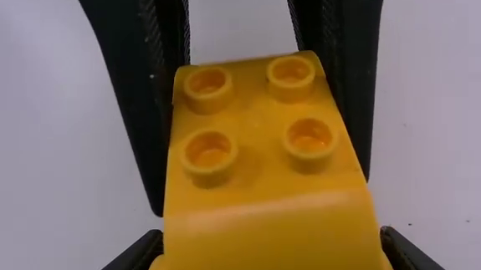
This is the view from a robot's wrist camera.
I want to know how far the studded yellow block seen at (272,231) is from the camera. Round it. About 6 centimeters from the camera.
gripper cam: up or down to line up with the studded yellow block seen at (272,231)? It's up.
